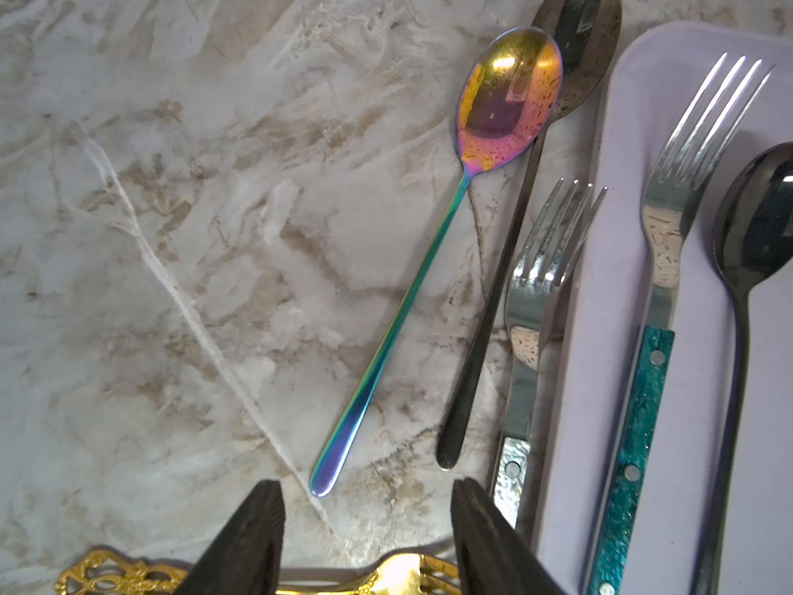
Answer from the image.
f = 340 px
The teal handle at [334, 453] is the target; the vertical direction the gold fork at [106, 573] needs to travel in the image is up.
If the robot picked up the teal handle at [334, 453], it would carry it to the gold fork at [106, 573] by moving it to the left in the frame.
